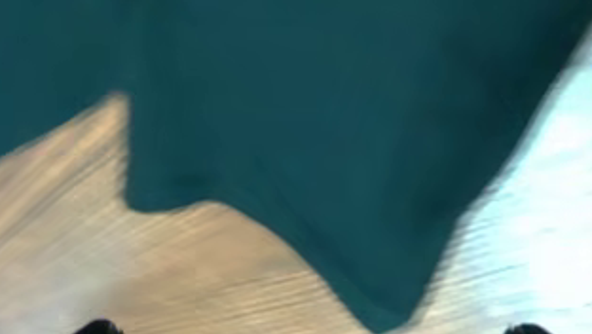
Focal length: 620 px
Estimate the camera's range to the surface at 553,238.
approx. 9 inches
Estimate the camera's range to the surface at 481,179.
approx. 9 inches
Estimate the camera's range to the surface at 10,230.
approx. 14 inches
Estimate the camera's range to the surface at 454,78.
approx. 8 inches
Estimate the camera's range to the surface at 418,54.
approx. 8 inches
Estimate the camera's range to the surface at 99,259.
approx. 13 inches
